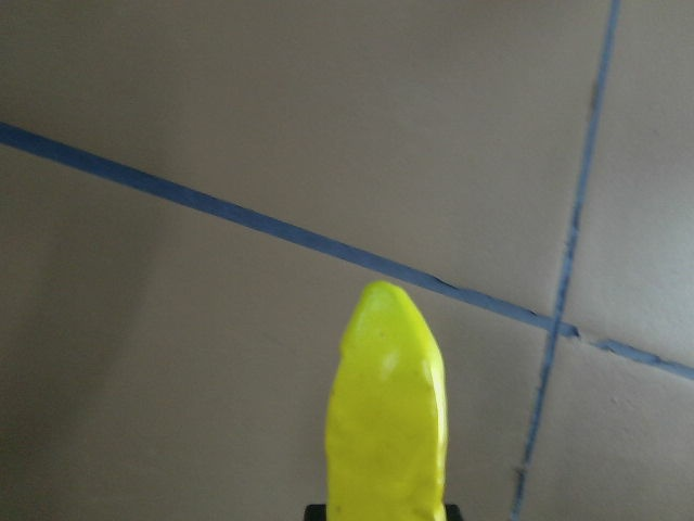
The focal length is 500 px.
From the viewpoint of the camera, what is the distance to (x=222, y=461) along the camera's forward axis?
288mm

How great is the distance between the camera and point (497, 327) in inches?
14.38

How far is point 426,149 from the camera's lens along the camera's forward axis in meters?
0.340

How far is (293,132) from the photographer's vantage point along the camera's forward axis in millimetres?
303

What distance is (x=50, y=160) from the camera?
252 mm

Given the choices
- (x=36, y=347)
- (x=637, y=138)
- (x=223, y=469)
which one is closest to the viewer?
(x=36, y=347)

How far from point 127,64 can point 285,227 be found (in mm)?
121

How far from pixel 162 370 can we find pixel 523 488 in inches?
10.86

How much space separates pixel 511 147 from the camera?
369 mm

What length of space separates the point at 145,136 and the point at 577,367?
0.349 meters

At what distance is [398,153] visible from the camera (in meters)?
0.331

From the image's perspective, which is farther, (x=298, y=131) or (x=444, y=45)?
(x=444, y=45)

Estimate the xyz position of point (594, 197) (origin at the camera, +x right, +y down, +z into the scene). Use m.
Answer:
(0.197, -0.053, 0.403)

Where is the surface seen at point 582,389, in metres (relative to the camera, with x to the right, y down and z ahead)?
(0.187, 0.100, 0.400)

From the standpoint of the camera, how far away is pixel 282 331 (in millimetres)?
301

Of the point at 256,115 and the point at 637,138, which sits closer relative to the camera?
the point at 256,115

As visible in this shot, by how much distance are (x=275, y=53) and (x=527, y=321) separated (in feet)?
0.838

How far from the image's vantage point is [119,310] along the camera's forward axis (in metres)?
0.266

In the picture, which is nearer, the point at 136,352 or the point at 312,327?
the point at 136,352

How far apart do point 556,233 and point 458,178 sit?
0.099 m

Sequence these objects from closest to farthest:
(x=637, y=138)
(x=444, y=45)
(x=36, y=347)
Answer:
(x=36, y=347) < (x=444, y=45) < (x=637, y=138)

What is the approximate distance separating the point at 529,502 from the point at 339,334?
0.205 m

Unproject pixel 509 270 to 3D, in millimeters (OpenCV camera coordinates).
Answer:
(118, 5, 369)
